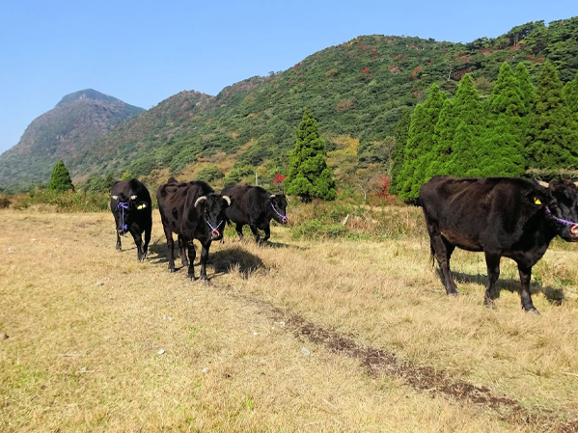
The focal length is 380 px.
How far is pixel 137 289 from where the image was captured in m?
6.96

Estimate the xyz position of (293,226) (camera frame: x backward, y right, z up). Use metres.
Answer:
(-15.70, 0.19, -0.40)

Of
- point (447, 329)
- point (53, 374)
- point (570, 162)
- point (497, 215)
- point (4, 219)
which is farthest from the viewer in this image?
point (570, 162)

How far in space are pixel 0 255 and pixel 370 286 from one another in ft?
28.0

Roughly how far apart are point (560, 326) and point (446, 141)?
67.8 ft

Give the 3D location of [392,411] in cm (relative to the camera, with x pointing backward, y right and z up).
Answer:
(-346, 93, -177)

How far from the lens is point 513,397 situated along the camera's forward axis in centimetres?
388

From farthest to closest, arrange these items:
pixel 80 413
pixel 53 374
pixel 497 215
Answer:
pixel 497 215, pixel 53 374, pixel 80 413

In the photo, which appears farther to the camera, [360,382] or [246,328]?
[246,328]

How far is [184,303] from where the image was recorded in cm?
629

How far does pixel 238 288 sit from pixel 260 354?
9.42ft

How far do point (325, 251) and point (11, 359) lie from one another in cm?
825

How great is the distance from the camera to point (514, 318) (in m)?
5.49

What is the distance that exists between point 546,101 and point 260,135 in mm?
53229

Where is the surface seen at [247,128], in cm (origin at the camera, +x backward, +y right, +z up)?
(-7676, -849, 1787)

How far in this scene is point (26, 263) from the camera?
808 cm

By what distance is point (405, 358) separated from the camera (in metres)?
4.67

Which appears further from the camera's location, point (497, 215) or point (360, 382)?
point (497, 215)

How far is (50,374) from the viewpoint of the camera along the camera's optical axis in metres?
3.83

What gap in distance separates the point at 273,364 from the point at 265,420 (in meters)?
1.08

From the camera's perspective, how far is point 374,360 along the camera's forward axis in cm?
462

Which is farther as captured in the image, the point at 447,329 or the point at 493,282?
the point at 493,282

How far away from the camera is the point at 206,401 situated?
3.45m
